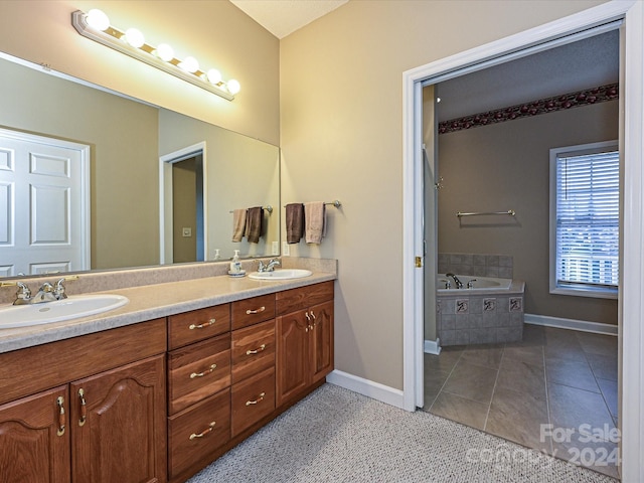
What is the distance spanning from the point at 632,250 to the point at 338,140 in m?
1.67

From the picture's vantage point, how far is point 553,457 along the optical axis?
1507 mm

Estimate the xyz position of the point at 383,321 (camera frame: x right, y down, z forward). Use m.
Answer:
(0.41, 0.53, 2.02)

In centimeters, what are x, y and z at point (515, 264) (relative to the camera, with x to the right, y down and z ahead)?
(240, 28, 377)

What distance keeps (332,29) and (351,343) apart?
89.4 inches

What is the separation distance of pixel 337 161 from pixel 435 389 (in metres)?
1.77

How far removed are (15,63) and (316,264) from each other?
1.87 m

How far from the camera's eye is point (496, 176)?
3867 millimetres

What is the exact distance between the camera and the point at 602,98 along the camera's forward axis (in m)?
3.23

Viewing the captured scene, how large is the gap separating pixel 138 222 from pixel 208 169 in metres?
0.59

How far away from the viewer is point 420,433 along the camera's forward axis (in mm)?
1698

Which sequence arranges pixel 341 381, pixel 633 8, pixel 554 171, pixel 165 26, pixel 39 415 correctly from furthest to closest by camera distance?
pixel 554 171
pixel 341 381
pixel 165 26
pixel 633 8
pixel 39 415

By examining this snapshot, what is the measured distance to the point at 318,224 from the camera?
7.17 ft

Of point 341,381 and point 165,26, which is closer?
point 165,26

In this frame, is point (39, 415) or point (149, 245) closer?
point (39, 415)

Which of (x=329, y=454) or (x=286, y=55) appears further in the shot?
(x=286, y=55)

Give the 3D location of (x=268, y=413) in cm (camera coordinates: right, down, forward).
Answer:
(-30, 96, 169)

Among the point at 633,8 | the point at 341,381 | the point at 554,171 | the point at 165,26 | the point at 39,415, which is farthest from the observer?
the point at 554,171

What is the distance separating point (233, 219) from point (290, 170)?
62cm

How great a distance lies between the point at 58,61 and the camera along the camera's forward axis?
1.41m

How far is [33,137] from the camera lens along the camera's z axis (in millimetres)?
1353

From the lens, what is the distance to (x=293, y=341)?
187 centimetres

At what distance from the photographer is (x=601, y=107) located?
3248 millimetres
